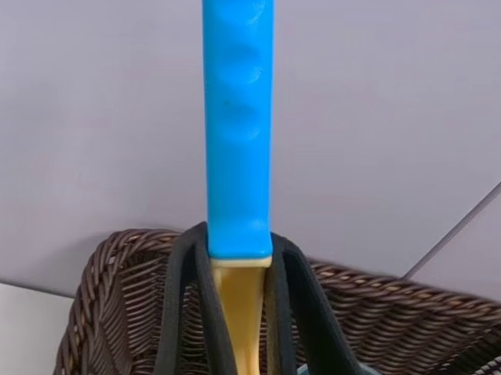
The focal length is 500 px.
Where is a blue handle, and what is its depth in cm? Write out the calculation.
Pixel: (240, 78)
Opposite edges: (205, 120), (270, 120)
Span in pixels = 270 − 205 = 65 px
Physical span ≈ 1.3 cm
Depth = focal length × physical span ÷ span in pixels = 500 × 1.3 ÷ 65 = 10.0 cm
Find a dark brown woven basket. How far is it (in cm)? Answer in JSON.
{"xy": [440, 338], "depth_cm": 32.2}
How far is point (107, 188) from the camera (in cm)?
27.2
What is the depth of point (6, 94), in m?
0.23
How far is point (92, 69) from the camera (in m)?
0.21
